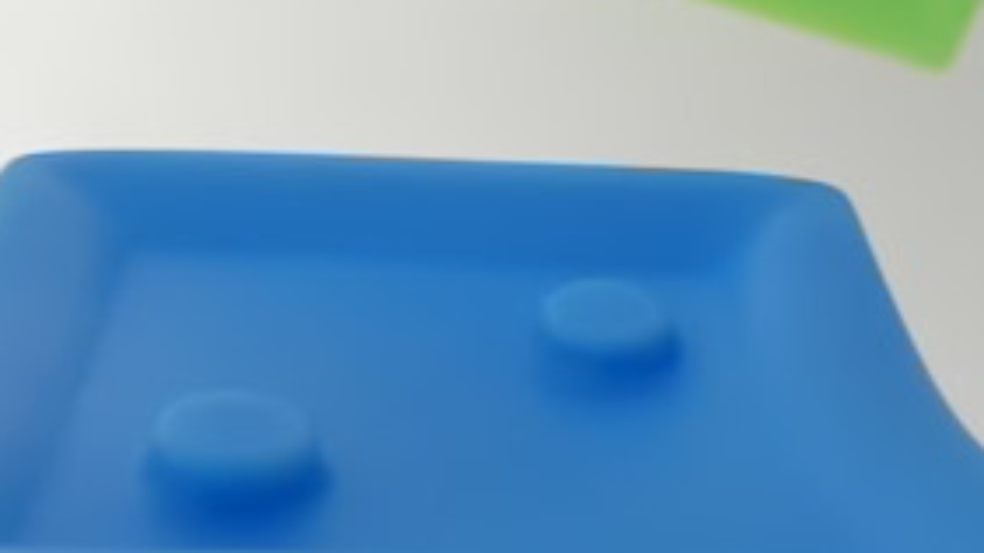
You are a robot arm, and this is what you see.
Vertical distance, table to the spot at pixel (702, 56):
0 inches.
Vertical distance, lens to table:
11 inches.
